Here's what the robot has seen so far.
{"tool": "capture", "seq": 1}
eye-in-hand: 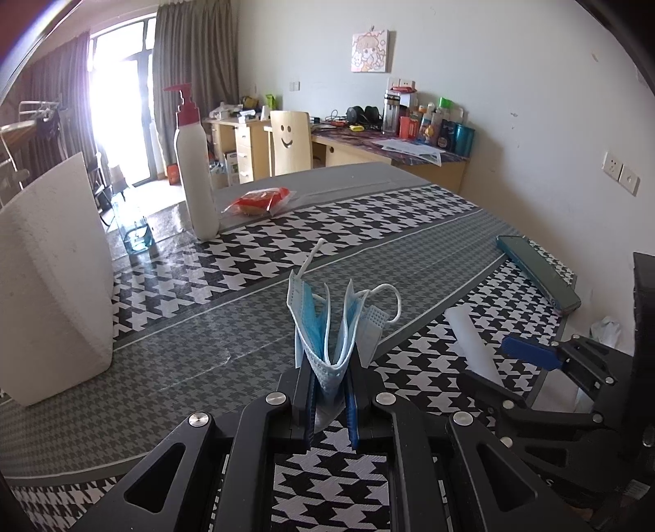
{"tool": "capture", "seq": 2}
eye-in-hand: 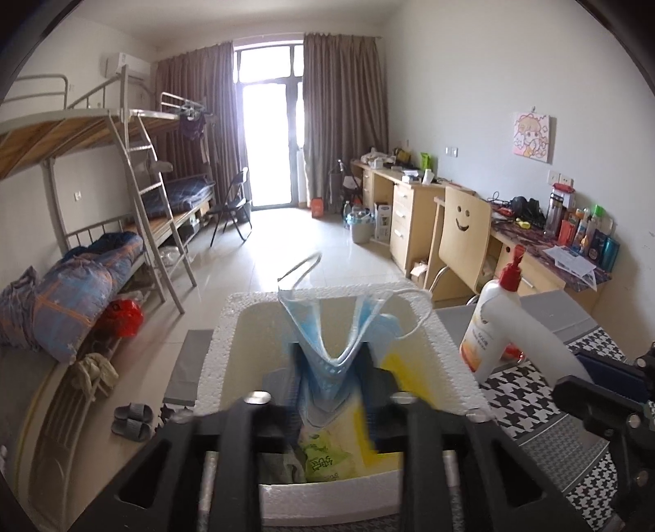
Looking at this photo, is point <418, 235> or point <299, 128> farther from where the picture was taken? Point <299, 128>.
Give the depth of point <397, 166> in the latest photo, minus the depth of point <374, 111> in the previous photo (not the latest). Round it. 1.34 m.
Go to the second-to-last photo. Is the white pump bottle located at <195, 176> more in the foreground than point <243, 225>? Yes.
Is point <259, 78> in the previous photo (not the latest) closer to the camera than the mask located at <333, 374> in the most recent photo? No.
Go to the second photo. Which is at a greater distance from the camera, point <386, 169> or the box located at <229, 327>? Point <386, 169>.
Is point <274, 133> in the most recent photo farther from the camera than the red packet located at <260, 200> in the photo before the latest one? Yes.
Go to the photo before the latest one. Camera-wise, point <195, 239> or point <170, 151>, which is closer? Point <195, 239>.
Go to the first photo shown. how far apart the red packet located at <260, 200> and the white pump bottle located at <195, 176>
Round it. ~0.10 m.
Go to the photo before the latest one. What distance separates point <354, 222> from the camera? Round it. ~0.33 m.
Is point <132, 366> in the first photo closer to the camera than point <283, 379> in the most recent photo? No.
